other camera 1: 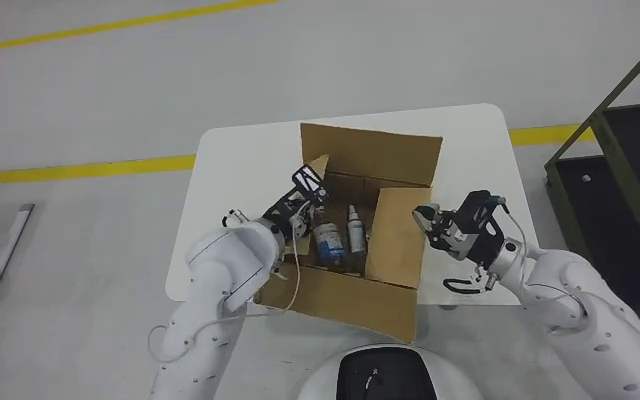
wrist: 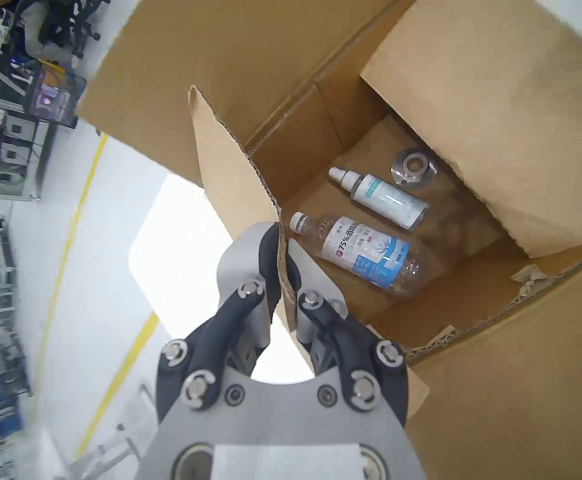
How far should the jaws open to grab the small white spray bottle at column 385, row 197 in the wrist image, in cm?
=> about 3.7 centimeters
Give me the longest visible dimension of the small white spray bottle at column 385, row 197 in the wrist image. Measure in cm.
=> about 13.4 centimeters
